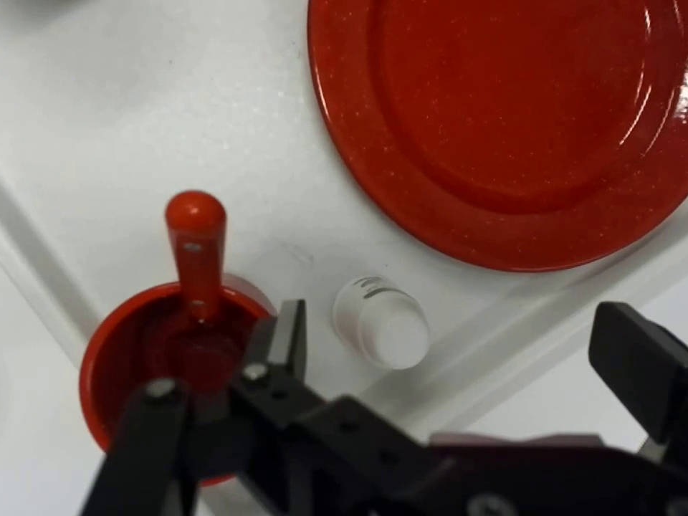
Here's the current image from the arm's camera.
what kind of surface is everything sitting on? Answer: a white tray with raised edges
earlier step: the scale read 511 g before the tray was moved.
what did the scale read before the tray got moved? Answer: 511 g
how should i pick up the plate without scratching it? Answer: grip the rim gently
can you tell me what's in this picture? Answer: a black gripper is over a white tray holding a shiny red plate, a red cup with a red-handled thing in it, and a small white cylindrical object.
From where this photo was taken, how far away is the shaker located at [383, 325]? [mm] Answer: 254mm.
Does the spot at pixel [146, 69] fall at a range of less than 600mm from the camera? Reply YES or NO. Answer: YES
Say the depth of the spot at pixel [201, 273]. [mm] Answer: Roughly 180mm.
